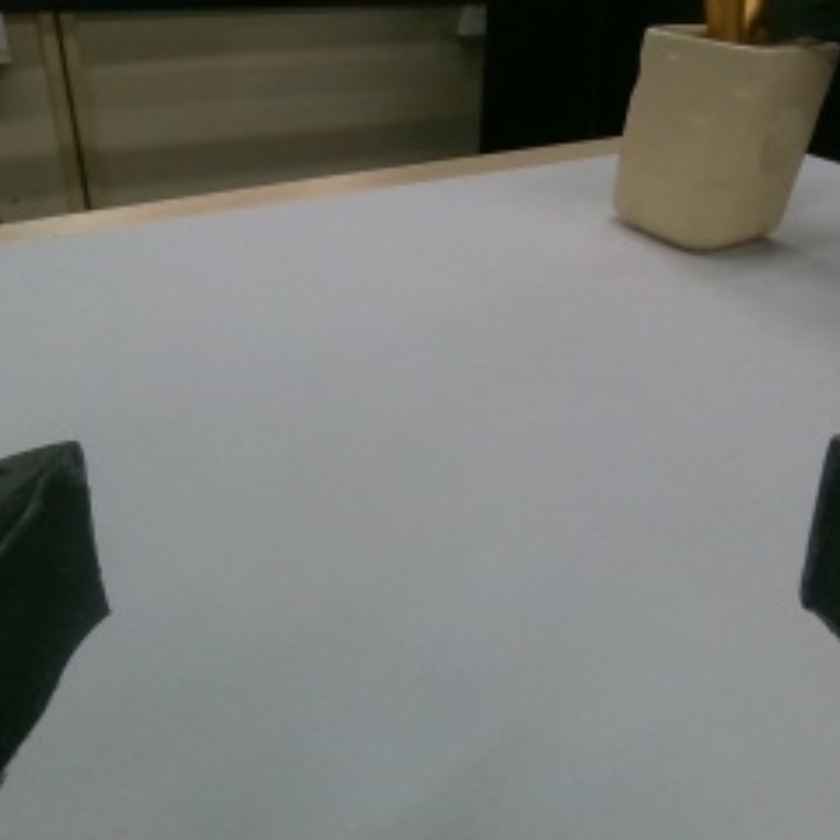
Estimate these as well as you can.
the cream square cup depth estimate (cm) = 38.6
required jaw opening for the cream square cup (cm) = 9.9
